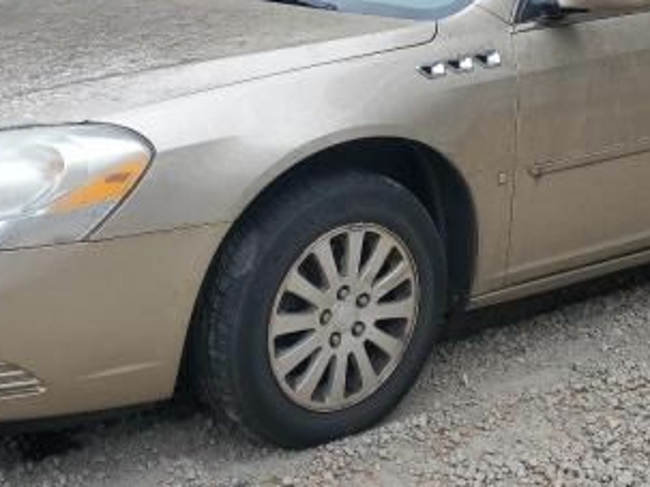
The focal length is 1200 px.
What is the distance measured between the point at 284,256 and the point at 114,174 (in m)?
0.49

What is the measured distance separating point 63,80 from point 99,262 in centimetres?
51

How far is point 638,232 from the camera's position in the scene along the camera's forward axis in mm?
3888

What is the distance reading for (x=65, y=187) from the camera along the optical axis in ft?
8.82

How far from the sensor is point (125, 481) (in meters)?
3.07

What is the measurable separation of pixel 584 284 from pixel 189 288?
2.10m

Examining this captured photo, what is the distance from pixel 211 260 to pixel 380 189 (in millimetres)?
527

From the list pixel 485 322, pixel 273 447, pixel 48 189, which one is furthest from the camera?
pixel 485 322

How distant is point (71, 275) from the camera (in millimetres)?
2699

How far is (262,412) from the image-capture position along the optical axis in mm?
3062

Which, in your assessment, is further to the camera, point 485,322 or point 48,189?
point 485,322

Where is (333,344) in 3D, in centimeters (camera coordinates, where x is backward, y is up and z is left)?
(-316, -26, -2)

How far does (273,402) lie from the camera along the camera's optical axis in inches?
121

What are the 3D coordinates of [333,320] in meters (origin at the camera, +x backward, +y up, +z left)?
(-3.14, -0.20, -0.02)

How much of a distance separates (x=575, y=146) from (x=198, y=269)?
4.30 ft

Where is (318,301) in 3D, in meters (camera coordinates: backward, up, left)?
(-3.10, -0.15, 0.02)

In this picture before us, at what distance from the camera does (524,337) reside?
4.03 m

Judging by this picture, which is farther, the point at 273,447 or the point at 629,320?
the point at 629,320

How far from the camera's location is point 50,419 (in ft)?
9.32

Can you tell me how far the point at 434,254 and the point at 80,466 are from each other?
1089 mm

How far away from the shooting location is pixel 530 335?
4.04 m

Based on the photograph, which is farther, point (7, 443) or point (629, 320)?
point (629, 320)

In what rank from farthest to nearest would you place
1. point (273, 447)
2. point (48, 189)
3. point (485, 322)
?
point (485, 322), point (273, 447), point (48, 189)
